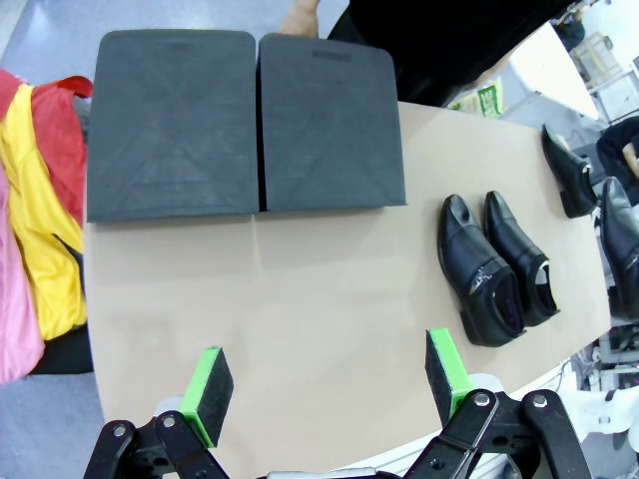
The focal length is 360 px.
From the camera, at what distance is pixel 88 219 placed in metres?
0.360

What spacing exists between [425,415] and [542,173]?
667mm

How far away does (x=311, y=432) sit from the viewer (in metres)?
0.456

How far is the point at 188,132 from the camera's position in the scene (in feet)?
1.325

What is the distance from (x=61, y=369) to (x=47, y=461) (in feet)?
2.177

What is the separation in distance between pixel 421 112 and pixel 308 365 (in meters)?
0.523

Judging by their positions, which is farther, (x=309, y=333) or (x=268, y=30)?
(x=268, y=30)

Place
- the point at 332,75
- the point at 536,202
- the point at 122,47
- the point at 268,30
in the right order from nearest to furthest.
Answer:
the point at 122,47 < the point at 332,75 < the point at 536,202 < the point at 268,30

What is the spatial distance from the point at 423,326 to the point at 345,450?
0.231 m

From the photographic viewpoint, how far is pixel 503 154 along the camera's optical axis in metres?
0.746

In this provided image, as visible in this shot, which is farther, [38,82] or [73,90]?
[38,82]

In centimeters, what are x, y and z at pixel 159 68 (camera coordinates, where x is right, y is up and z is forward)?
(-20.3, 22.2, 38.3)

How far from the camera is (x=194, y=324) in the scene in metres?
0.438

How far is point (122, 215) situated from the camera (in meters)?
0.376

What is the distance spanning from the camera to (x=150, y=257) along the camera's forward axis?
17.16 inches

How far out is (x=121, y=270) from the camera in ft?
1.370

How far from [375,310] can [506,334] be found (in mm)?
219

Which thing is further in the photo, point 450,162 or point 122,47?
point 450,162

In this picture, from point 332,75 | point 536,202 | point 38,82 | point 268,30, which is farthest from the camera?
point 268,30

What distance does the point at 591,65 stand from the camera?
91.86 inches

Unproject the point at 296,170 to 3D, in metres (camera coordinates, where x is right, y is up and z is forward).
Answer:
(-0.033, 0.098, 0.461)

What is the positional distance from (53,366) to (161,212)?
727mm

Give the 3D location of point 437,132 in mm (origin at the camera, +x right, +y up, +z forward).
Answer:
(233, 228, 677)
